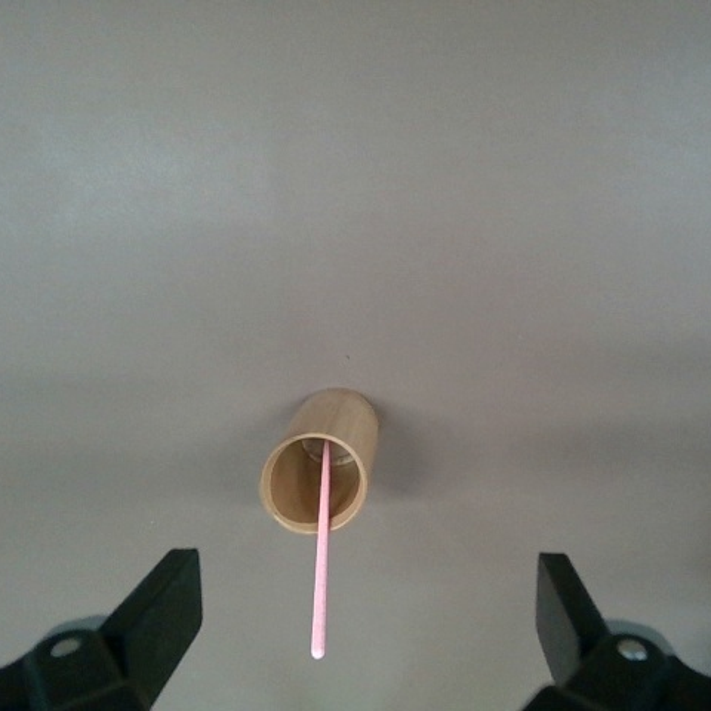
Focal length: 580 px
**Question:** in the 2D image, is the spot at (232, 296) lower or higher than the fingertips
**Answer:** higher

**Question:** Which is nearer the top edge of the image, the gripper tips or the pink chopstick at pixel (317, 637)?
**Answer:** the gripper tips

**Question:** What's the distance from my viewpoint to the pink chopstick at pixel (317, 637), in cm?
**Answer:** 37.4

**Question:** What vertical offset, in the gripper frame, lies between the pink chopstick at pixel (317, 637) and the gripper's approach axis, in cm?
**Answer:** 14.7 down

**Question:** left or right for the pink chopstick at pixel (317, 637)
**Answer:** left

